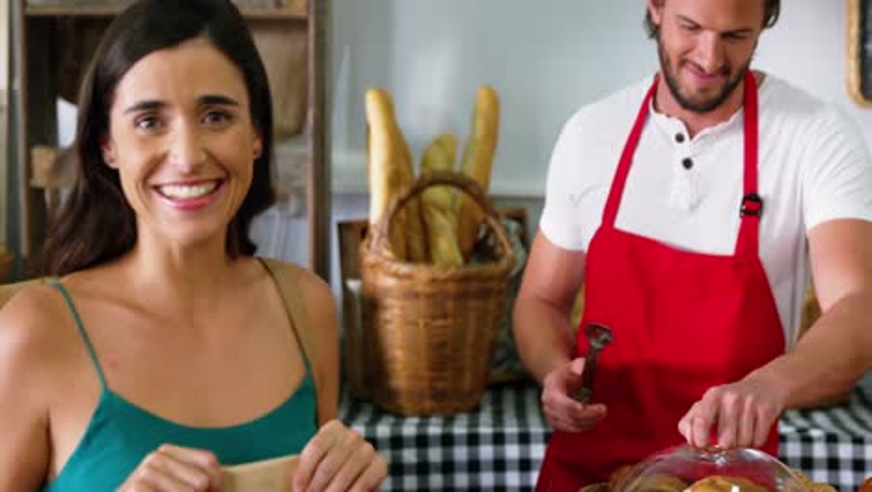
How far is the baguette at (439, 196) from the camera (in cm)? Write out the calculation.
Edge pixels: (437, 135), (446, 266)
Physical size: about 27.9 cm
Size in pixels = sqrt((446 - 437)^2 + (266 - 135)^2) = 131 px
Focal length: about 1100 px
Depth = focal length * physical size / size in pixels = 1100 * 27.9 / 131 = 234.3 cm
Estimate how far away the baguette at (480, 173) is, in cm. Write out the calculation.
Edge pixels: (491, 87), (460, 251)
Physical size: about 37.6 cm
Size in pixels = sqrt((491 - 460)^2 + (251 - 87)^2) = 167 px
Depth = focal length * physical size / size in pixels = 1100 * 37.6 / 167 = 247.7 cm
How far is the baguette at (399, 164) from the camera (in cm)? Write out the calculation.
Edge pixels: (373, 88), (404, 259)
Physical size: about 37.4 cm
Size in pixels = sqrt((404 - 373)^2 + (259 - 88)^2) = 174 px
Depth = focal length * physical size / size in pixels = 1100 * 37.4 / 174 = 236.4 cm
